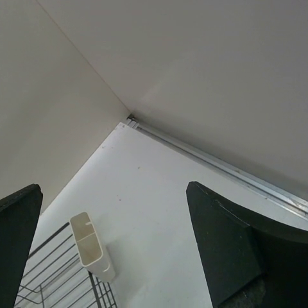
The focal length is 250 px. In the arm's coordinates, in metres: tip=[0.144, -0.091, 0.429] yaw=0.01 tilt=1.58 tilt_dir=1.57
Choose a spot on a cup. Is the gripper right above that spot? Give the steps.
Cup: pixel (92, 253)
Where the gripper would land: (262, 303)
Error right in the image ≈ -0.272 m
Error up in the image ≈ 0.107 m
Image right, in the arm's axes = (cos(yaw), sin(yaw)) = (cos(0.01), sin(0.01)) = (1.000, 0.010)
Image up, in the arm's axes = (-sin(yaw), cos(yaw)) = (-0.010, 1.000)
Move = error right * image right + error up * image up = -0.272 * (1.000, 0.010) + 0.107 * (-0.010, 1.000) = (-0.273, 0.104) m
Goal = tip + move = (0.144, -0.091) + (-0.273, 0.104) = (-0.129, 0.013) m
Distance to move = sqrt((-0.273)^2 + 0.104^2) = 0.292 m
Lined up (within 0.02 m)? 0.292 >= 0.02, so no
